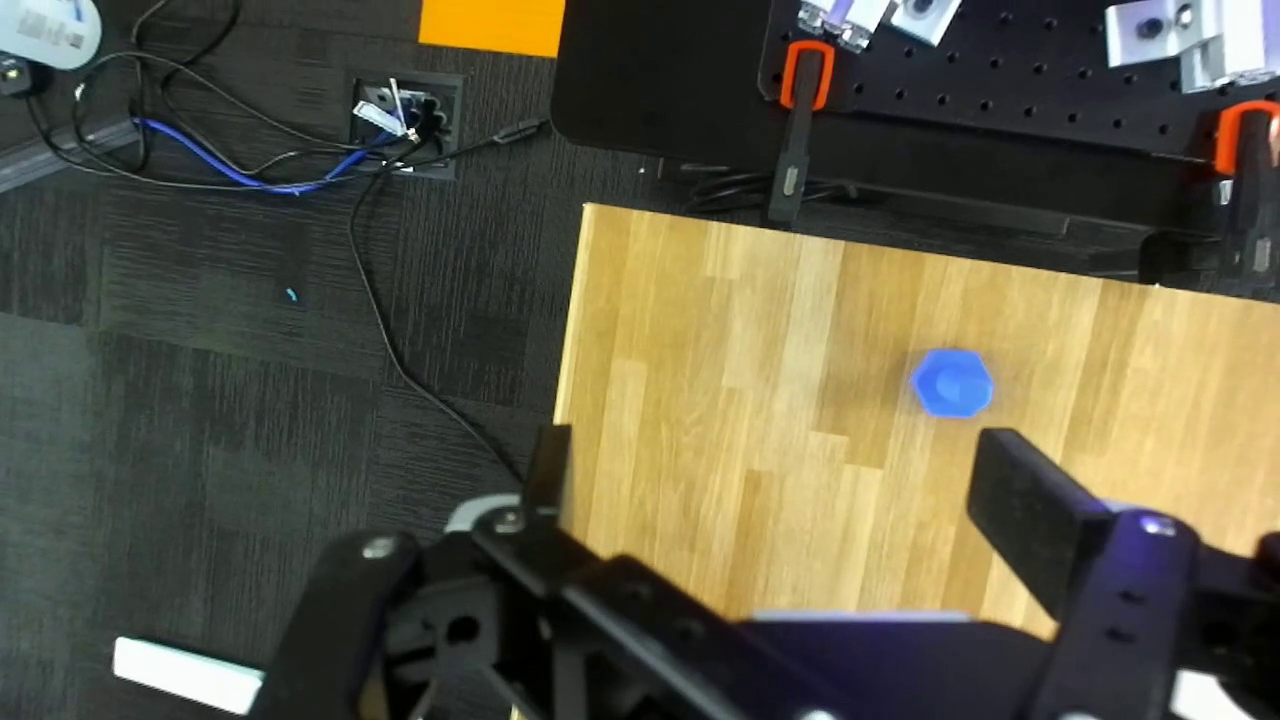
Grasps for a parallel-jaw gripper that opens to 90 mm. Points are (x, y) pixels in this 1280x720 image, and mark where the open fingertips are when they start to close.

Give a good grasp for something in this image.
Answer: [[770, 124], [826, 137]]

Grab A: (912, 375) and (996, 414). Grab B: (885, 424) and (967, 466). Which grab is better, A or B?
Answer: A

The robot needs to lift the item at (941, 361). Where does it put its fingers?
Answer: [[920, 352], [1008, 405]]

